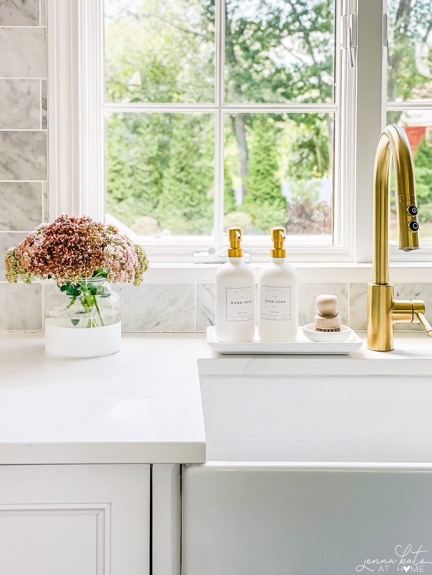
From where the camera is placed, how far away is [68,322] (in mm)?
1063

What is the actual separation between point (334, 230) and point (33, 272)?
2.77 ft

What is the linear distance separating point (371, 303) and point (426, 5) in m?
0.89

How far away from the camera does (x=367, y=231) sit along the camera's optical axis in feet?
4.39

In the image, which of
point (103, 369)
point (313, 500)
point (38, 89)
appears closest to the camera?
point (313, 500)

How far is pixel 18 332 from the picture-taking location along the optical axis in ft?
4.20

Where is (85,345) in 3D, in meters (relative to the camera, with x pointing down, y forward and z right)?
(0.12, 1.06, -0.28)

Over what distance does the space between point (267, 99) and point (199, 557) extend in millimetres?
1179

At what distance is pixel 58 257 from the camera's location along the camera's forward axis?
98cm

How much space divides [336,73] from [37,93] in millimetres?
810

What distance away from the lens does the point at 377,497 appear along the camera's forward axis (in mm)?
655

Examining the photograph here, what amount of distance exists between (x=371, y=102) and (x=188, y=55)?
52cm

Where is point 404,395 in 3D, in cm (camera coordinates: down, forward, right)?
(23, 106, 40)

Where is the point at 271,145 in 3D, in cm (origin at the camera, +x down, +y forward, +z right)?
(-41, 142, 16)

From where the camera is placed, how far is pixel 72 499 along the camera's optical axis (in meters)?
0.66

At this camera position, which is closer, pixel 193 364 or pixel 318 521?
pixel 318 521

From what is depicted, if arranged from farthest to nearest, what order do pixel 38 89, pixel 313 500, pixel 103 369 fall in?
1. pixel 38 89
2. pixel 103 369
3. pixel 313 500

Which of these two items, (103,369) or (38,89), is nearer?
(103,369)

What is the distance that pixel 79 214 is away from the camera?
1.27 meters

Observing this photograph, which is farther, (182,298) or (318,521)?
(182,298)

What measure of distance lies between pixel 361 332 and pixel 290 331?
0.30 meters

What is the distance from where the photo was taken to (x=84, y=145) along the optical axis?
129 centimetres

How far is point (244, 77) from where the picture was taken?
1401mm
